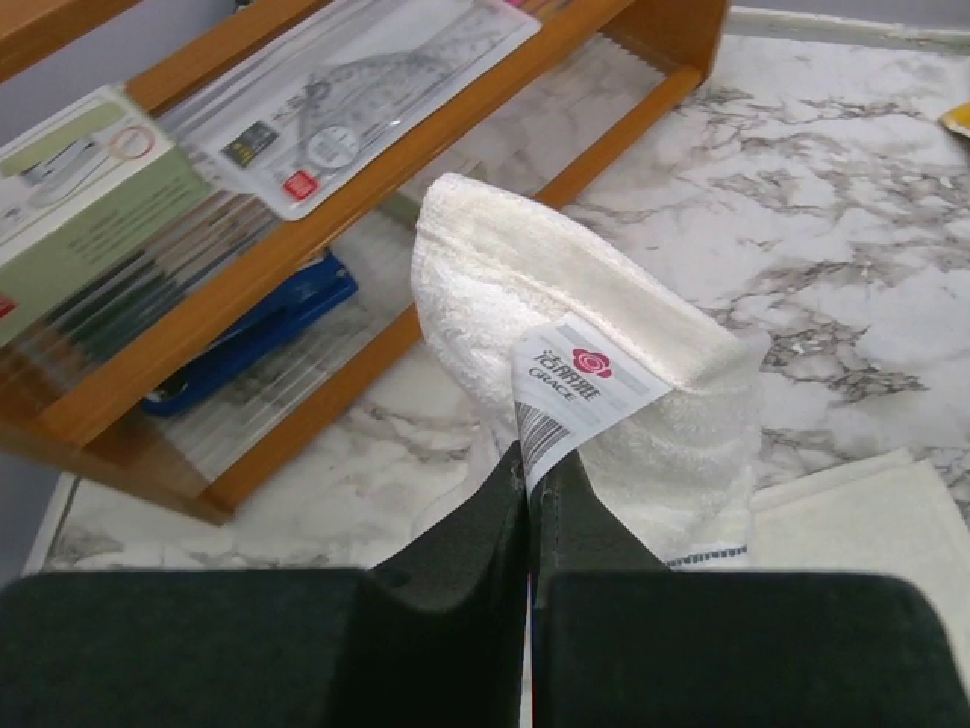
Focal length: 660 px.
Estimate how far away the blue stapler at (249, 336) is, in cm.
40.7
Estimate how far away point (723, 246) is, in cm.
48.9
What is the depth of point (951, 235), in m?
0.500
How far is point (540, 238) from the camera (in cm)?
15.5
